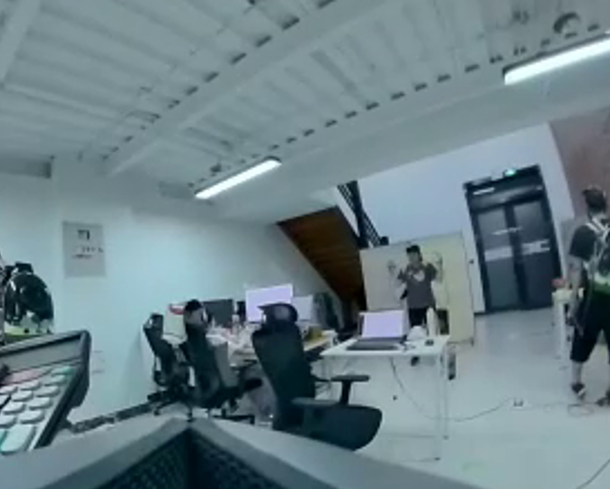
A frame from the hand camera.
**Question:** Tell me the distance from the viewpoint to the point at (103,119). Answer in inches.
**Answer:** Maybe 100.3 inches.

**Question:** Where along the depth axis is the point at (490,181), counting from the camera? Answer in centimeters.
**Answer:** The depth is 739.5 centimeters.

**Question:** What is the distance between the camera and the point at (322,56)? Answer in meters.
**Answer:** I'd say 2.526 meters.

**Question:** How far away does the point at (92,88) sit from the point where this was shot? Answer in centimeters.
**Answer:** Close to 211.0 centimeters.

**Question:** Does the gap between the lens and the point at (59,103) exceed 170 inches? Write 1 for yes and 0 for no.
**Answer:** 0

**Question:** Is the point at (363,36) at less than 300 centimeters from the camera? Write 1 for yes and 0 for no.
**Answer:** 1

